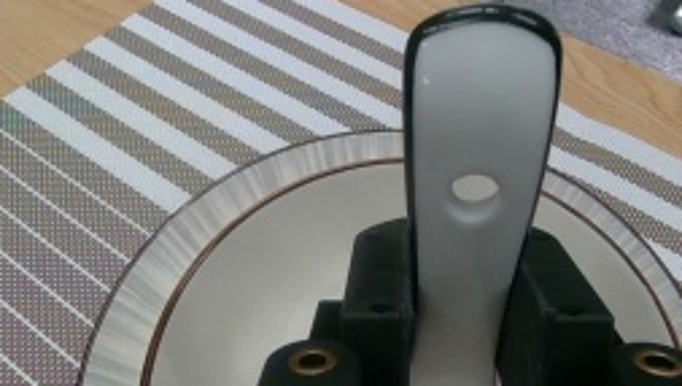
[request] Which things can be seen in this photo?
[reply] Plate, placemat, table, gripper, pale utensil-like object
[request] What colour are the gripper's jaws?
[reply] The gripper's jaws are black.
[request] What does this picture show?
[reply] A gripper holds a pale, rounded object with a hole in it above a round plate on a striped mat on a wooden surface.
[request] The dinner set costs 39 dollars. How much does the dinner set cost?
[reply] 39 dollars
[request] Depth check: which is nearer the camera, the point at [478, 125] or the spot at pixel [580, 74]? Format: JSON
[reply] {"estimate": "point at [478, 125]"}
